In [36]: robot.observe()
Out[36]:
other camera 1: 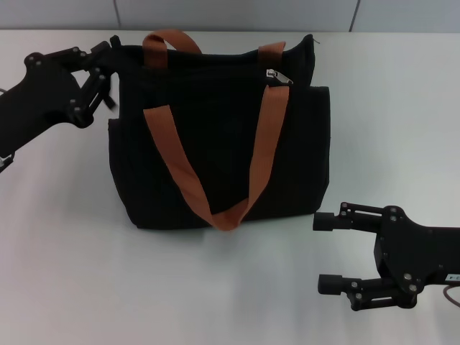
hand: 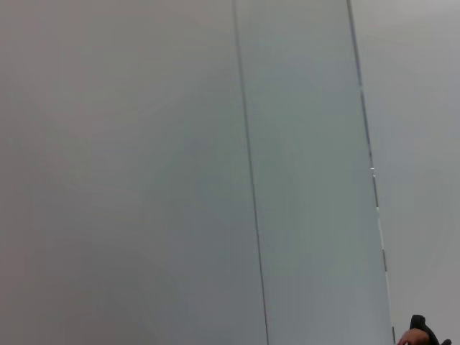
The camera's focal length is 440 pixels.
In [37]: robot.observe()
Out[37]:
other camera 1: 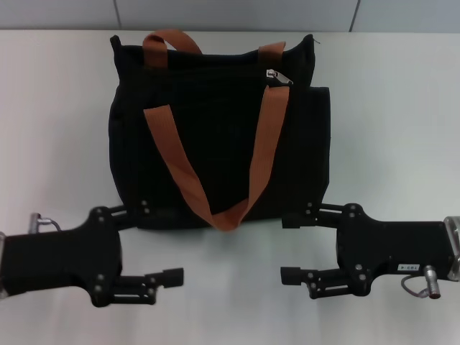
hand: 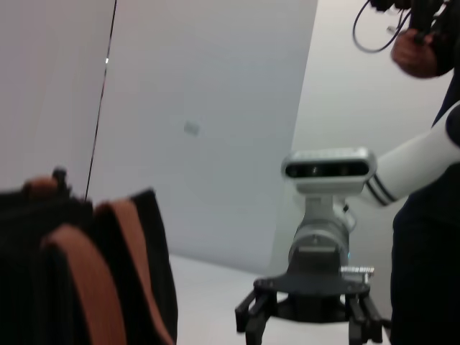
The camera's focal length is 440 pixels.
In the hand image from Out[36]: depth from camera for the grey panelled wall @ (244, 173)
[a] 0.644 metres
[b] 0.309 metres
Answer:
a
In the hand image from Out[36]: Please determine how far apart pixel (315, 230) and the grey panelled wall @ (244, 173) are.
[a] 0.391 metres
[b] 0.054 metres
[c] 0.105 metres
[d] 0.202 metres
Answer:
d
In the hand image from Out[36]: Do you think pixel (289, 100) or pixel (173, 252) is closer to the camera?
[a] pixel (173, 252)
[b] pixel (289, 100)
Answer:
a
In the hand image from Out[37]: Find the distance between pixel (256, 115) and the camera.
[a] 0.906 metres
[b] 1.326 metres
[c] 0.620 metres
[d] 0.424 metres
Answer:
a
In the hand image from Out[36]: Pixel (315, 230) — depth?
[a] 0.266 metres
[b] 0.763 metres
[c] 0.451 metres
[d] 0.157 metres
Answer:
b
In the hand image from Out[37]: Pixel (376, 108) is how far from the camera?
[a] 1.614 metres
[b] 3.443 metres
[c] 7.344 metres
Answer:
a
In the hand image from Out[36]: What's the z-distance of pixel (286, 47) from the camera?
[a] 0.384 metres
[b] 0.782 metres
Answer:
b
